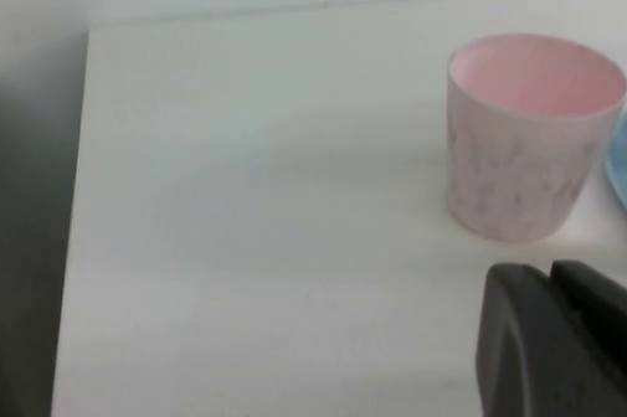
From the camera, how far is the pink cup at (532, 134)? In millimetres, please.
316 mm.

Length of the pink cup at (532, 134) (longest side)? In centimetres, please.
9.9 cm.

